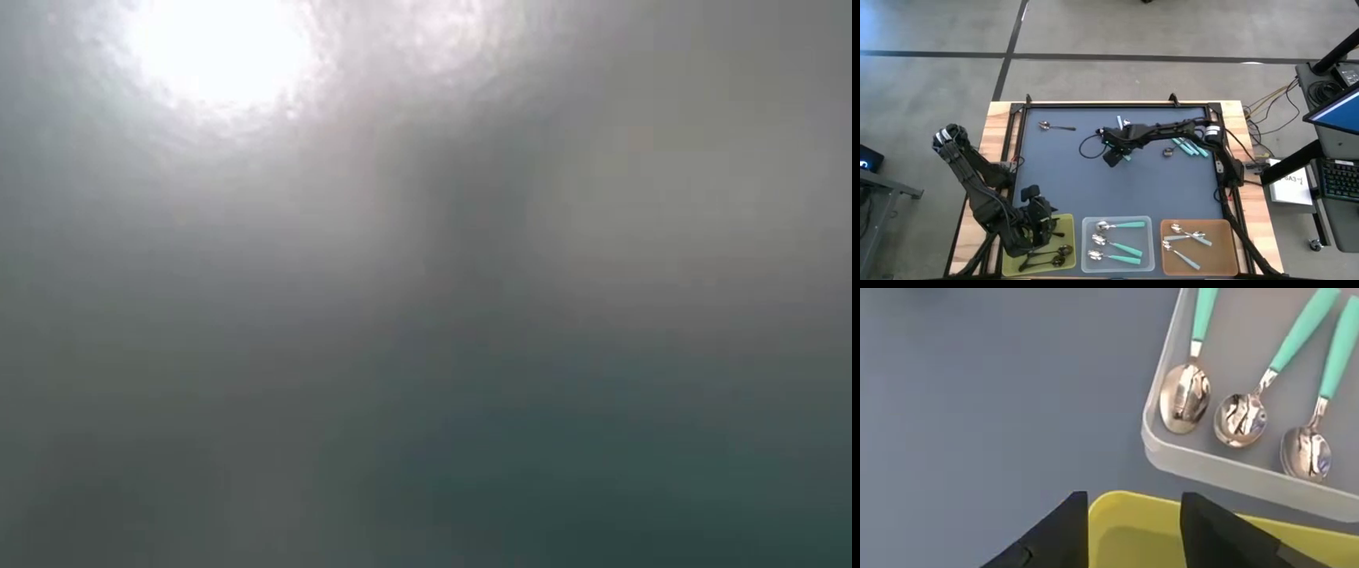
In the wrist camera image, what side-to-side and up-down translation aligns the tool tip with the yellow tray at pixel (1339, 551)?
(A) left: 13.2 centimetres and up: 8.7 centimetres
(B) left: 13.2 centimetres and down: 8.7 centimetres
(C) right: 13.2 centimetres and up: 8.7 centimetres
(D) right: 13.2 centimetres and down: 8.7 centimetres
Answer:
D
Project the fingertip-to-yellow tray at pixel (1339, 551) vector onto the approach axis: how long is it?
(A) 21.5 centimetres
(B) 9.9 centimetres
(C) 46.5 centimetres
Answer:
B
